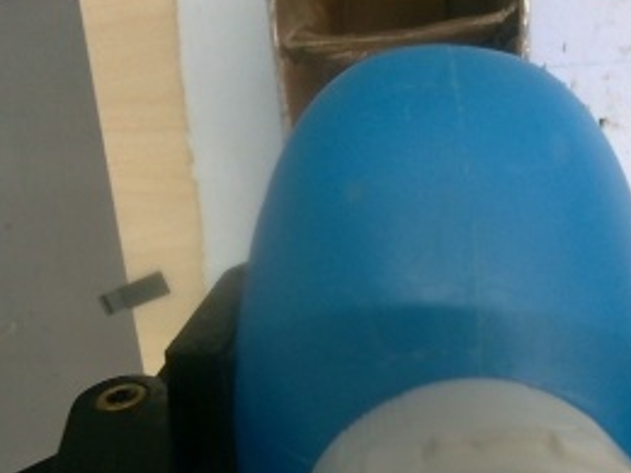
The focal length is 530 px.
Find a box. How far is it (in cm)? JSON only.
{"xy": [350, 13], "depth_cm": 35.8}
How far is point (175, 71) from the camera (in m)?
0.39
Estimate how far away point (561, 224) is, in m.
0.07
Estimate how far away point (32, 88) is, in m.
1.01
